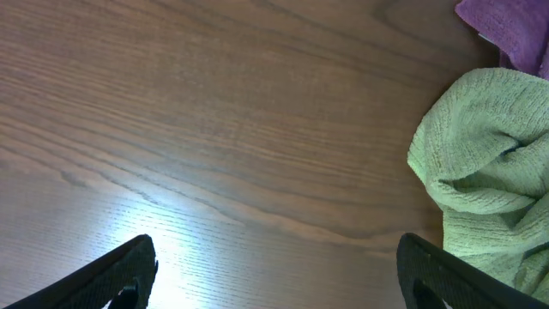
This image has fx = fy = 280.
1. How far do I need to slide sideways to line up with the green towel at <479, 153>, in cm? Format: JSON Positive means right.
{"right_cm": 20.0}
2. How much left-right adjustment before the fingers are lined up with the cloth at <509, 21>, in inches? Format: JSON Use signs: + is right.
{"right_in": 9.2}
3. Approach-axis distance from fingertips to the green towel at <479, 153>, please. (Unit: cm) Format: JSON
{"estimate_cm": 17.4}
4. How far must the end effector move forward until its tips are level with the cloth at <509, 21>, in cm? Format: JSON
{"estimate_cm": 23.2}
